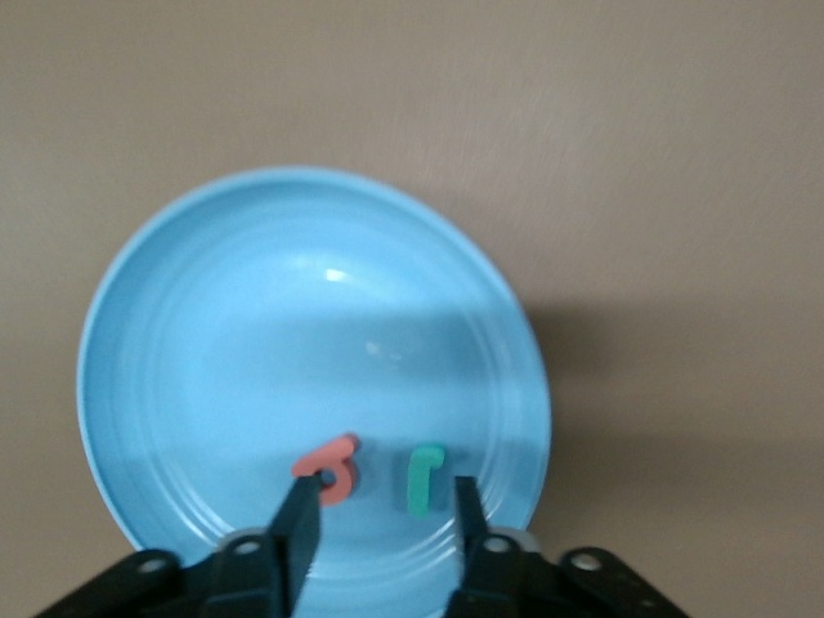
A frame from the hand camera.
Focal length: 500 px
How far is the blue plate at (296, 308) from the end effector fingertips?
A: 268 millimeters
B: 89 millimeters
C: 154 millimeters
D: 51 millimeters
B: 89 millimeters
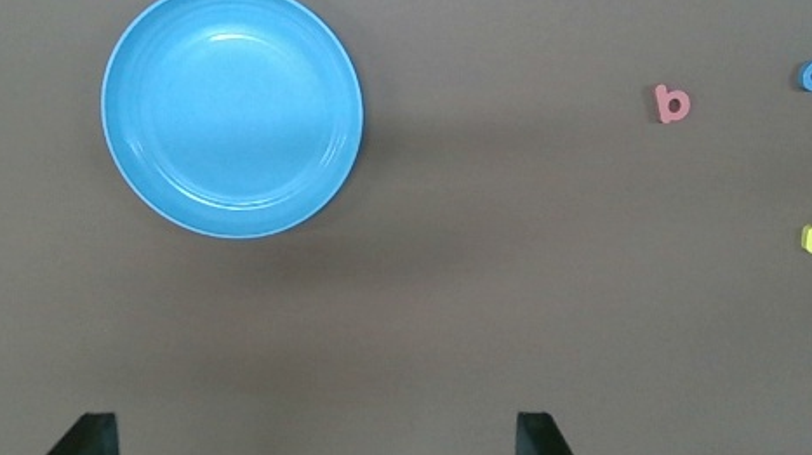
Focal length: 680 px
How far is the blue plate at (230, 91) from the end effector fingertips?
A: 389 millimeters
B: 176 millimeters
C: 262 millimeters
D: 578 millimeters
A: 389 millimeters
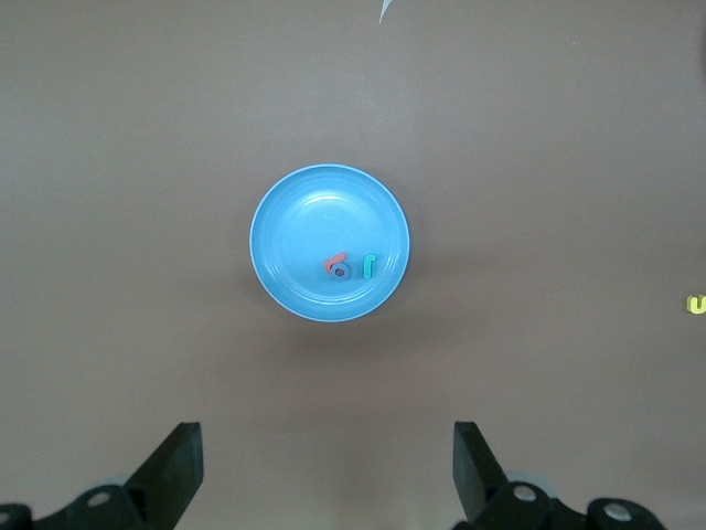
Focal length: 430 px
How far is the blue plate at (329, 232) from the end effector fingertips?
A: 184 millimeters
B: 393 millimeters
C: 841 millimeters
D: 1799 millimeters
B: 393 millimeters
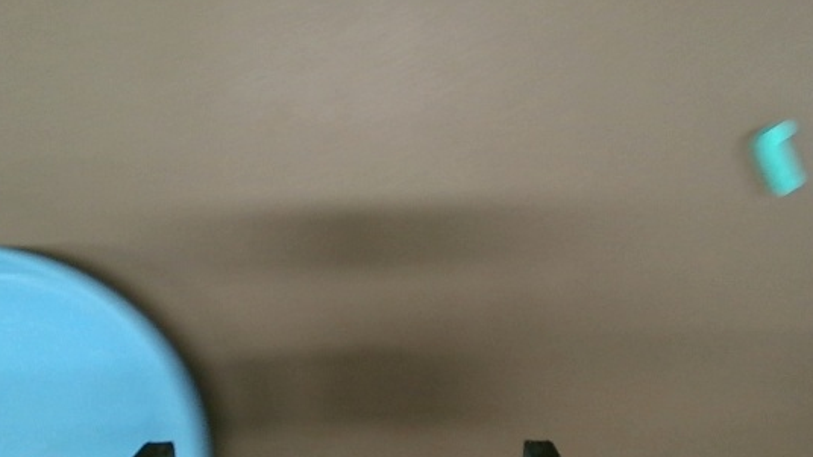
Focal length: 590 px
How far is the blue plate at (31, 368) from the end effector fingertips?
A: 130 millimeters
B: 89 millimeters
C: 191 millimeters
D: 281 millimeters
C: 191 millimeters
